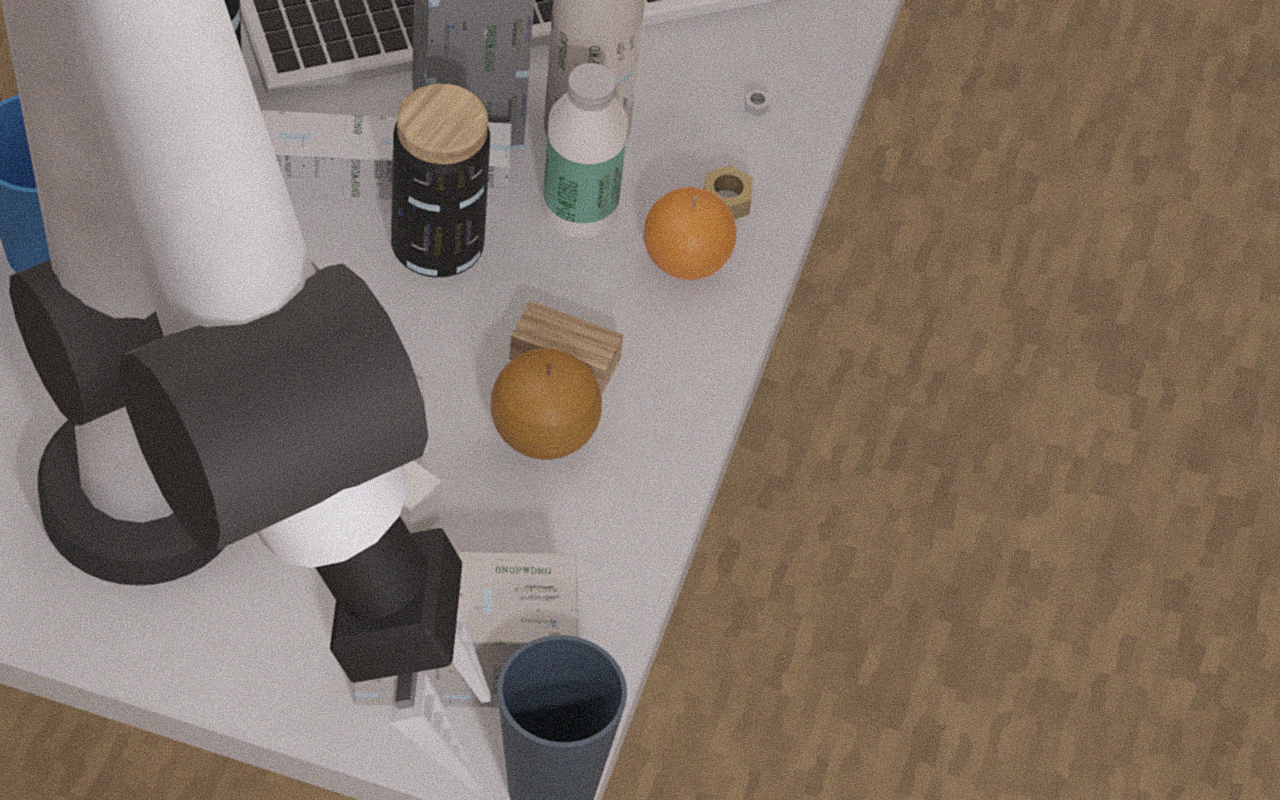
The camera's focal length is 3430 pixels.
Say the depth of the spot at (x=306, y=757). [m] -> The spot at (x=306, y=757) sits 2.05 metres from the camera.
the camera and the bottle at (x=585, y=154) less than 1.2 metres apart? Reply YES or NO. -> NO
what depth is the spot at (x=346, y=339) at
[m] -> The depth of the spot at (x=346, y=339) is 1.50 metres.
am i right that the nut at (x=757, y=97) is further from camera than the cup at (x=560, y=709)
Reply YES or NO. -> YES
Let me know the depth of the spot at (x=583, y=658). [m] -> From where the picture was taken, the spot at (x=583, y=658) is about 1.99 metres away.
